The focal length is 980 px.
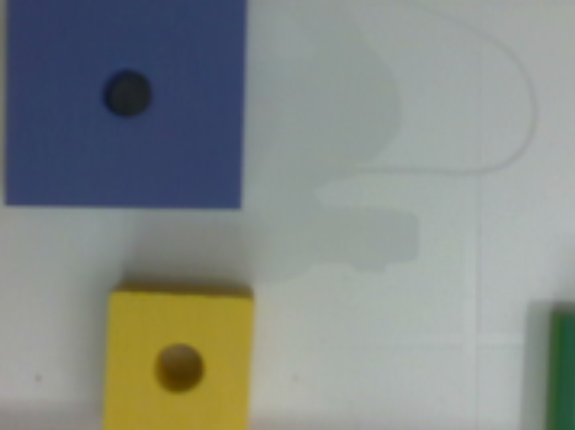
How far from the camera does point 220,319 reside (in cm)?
33.3

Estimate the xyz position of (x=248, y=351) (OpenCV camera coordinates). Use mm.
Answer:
(-13, 46, 333)

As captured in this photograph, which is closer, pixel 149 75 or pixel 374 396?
pixel 149 75

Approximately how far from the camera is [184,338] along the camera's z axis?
33.2 cm

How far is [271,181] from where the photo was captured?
36.1cm

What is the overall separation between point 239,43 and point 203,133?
3.2 cm

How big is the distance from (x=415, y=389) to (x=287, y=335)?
5.2 centimetres

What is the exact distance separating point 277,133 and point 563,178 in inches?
4.18

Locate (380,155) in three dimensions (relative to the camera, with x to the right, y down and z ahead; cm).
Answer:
(3.4, -2.2, 36.2)

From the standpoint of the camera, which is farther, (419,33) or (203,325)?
(419,33)

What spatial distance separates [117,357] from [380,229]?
0.107 meters

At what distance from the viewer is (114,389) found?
13.03 inches

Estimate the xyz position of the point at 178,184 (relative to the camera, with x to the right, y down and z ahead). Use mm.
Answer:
(-37, -10, 331)

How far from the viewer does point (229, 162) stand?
1.089ft

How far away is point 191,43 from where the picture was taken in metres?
0.329

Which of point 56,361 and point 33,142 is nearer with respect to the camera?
point 33,142

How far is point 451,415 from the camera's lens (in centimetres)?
36.9

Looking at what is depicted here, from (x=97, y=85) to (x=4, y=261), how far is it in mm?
77

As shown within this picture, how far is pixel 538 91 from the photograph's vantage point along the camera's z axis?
1.196 feet

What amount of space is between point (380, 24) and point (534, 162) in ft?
0.249

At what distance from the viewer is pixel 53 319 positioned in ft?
1.178
